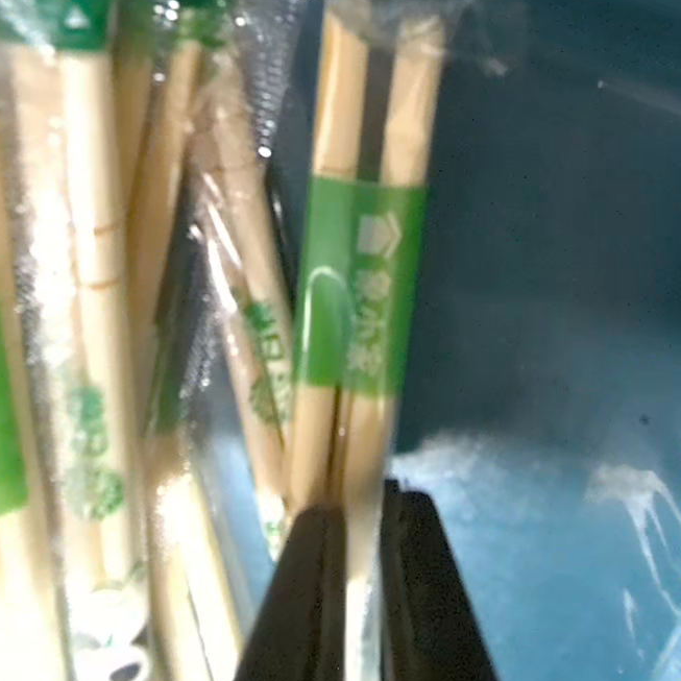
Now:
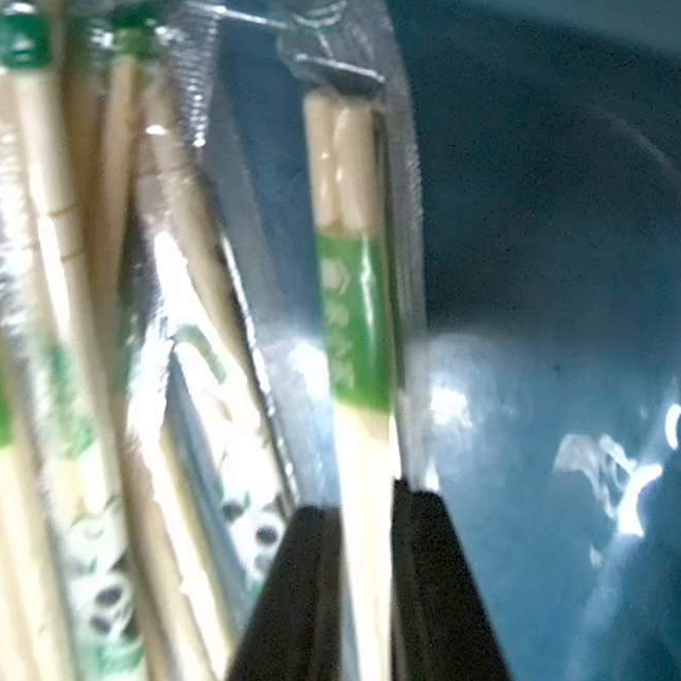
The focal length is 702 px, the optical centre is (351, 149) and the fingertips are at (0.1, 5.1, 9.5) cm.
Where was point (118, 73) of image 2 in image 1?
[179, 62]
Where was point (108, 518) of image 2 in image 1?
[132, 588]
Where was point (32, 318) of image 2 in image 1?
[61, 355]
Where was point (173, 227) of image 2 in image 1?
[225, 251]
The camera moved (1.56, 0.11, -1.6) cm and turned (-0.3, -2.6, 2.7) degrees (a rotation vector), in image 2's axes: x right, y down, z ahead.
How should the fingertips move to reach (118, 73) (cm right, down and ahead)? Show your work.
Same point in image 1: (179, 62)
Lens distortion: small
Corrected for the turn = (179, 62) rotated by (0.3, 2.6, -2.7) degrees = (208, 67)
Parallax in x = 208 − 118 = 90 px
Pixels from centre = 208 − 351 = -143 px
Depth = (focal length × move right − pixels from centre × move ahead) / parallax = (702 × 1.56 − (-143) × (-1.6)) / 90 = (1095.12 − 228.8) / 90 = 866.32 / 90 = 9.6 cm
Right of the camera = (x − centre x) × depth / focal length = (118 − 351) × 9.6 / 702 = -3.2 cm
Down from the camera = (y − centre y) × depth / focal length = (73 − 149) × 9.6 / 702 = -1.0 cm
Offset = (right, down, depth) − fingertips = (-3.2, -1.0, 9.6) − (0.1, 5.1, 9.5) = (-3.3, -6.1, 0.1) cm
Between the fingers? no
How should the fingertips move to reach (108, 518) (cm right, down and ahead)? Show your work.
Same point in image 1: (132, 588)
Lens distortion: small
Corrected for the turn = (132, 588) rotated by (0.3, 2.6, -2.7) degrees = (188, 586)
Parallax in x = 188 − 108 = 80 px
Pixels from centre = 188 − 351 = -163 px
Depth = (focal length × move right − pixels from centre × move ahead) / parallax = (702 × 1.56 − (-163) × (-1.6)) / 80 = (1095.12 − 260.8) / 80 = 834.32 / 80 = 10.4 cm
Right of the camera ≈ -3.6 cm
Down from the camera ≈ 5.2 cm
Offset = (right, down, depth) − fingertips = (-3.6, 5.2, 10.4) − (0.1, 5.1, 9.5) = (-3.7, 0.1, 0.9) cm
Between the fingers? maybe
